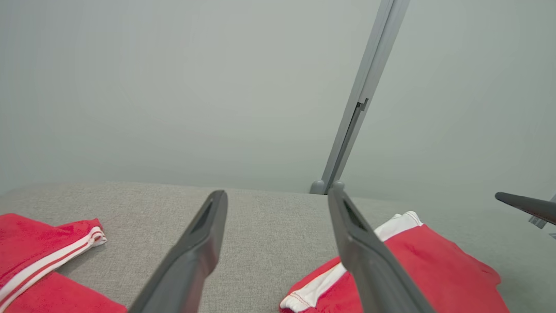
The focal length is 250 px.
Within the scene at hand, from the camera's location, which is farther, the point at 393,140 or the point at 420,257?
the point at 393,140

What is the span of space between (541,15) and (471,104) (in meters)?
0.27

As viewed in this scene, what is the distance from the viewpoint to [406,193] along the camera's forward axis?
0.88m

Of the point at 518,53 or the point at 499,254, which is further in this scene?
the point at 518,53

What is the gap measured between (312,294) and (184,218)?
0.20m

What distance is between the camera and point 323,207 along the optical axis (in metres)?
0.44

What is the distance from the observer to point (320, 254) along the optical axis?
0.33m

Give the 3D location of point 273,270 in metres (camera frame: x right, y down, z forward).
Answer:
(-0.006, 0.134, 0.297)

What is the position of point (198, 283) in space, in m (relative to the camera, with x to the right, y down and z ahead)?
(-0.022, 0.036, 0.072)

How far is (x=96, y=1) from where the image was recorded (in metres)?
0.47

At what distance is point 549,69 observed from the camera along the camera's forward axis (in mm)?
692

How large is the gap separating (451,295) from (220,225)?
324 mm

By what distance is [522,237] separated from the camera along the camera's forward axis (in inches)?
19.33

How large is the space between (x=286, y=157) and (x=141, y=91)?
0.39m

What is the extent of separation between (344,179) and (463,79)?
0.44m

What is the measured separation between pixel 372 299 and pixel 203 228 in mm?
54

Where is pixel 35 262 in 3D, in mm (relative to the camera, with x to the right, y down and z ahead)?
(-227, 99, 232)

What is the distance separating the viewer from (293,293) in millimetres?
245

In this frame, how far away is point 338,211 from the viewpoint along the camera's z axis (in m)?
0.09

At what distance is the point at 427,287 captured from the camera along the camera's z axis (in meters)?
0.29

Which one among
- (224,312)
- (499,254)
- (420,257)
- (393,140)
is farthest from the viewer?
(393,140)

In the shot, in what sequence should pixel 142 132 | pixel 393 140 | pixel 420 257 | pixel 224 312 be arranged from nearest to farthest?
pixel 224 312, pixel 420 257, pixel 142 132, pixel 393 140
